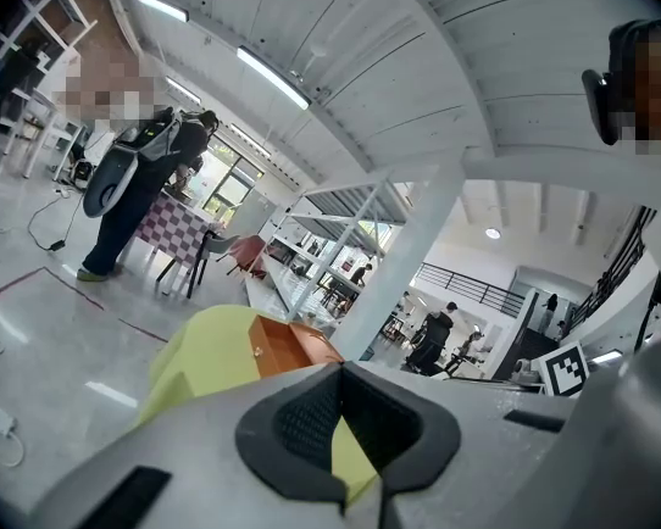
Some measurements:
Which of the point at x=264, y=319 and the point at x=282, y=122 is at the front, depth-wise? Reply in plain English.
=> The closer one is the point at x=264, y=319.
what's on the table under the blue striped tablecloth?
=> the cloth is checkered, not blue striped
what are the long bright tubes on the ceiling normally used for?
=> they're used to light up the room.
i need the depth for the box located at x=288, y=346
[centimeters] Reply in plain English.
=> Around 52 cm.
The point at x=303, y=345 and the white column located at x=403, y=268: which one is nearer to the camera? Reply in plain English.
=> The point at x=303, y=345 is the nearer one.
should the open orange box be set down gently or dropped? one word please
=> gently
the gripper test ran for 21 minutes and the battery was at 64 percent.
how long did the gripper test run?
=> 21 minutes
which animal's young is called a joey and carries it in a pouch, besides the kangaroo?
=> a wallaby, for one
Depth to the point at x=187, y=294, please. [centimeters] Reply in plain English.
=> Estimated at 157 cm.
